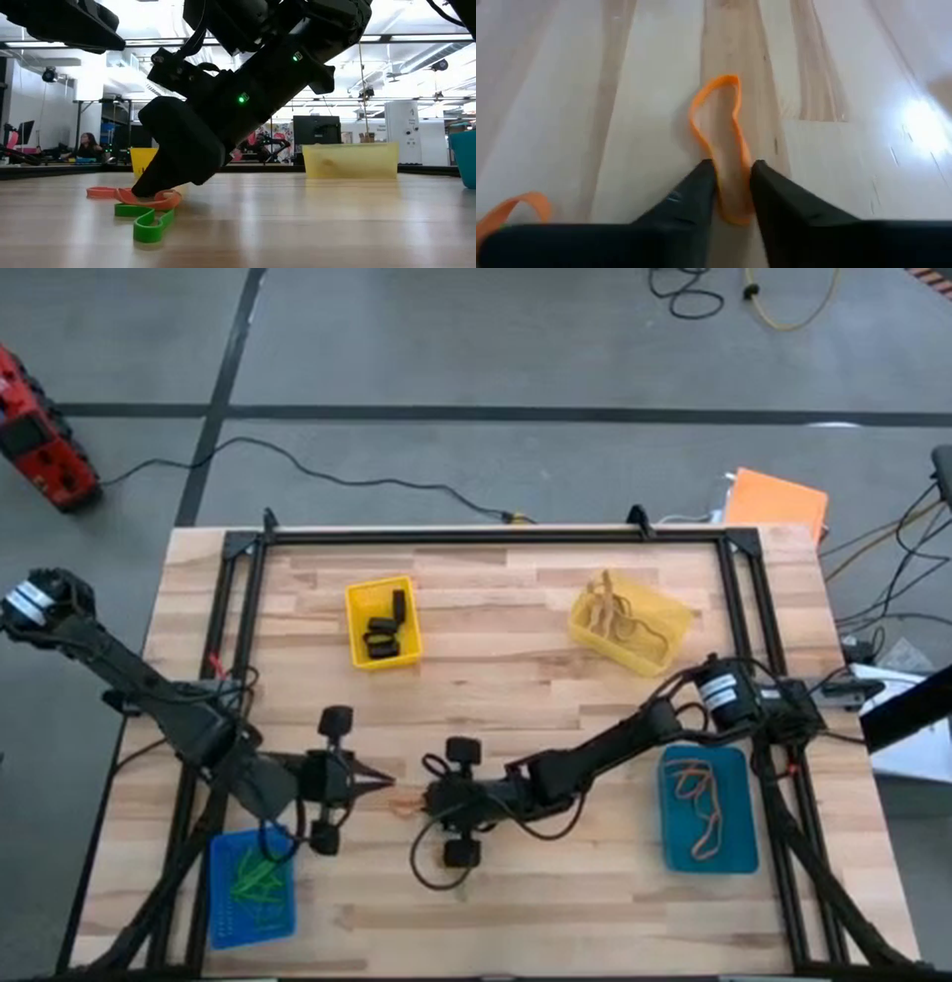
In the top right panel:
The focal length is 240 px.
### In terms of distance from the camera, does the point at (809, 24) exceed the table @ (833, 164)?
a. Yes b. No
a.

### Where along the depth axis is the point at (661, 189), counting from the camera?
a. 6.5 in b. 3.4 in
b.

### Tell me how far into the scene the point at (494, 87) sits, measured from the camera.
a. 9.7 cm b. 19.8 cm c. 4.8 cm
a.

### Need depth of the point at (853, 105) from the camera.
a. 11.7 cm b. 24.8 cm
a.

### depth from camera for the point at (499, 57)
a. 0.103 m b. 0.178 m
a.

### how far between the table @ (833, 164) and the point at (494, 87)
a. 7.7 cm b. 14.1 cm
b.

